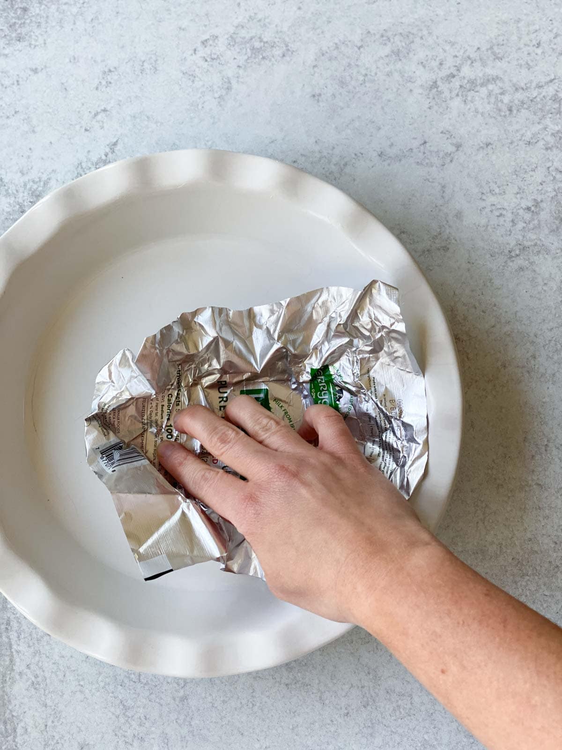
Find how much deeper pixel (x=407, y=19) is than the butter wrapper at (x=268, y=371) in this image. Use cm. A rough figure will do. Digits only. 7
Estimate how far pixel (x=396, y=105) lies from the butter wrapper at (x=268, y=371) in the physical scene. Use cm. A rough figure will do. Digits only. 19
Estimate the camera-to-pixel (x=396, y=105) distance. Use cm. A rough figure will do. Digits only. 50
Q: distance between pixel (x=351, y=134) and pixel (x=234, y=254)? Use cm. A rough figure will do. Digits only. 11
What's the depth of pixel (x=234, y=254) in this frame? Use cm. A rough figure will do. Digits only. 46
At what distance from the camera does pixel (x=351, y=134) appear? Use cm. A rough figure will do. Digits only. 50
